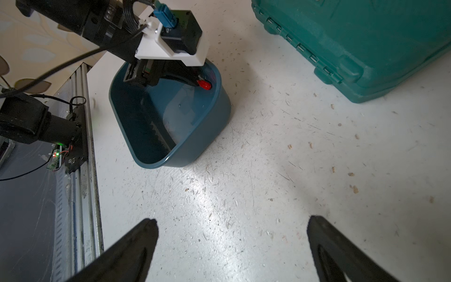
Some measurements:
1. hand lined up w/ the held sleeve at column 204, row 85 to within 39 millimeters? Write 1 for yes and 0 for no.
0
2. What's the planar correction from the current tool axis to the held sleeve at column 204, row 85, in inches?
1.7 inches left / 1.8 inches up.
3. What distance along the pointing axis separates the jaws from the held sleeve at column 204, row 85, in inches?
8.1 inches.
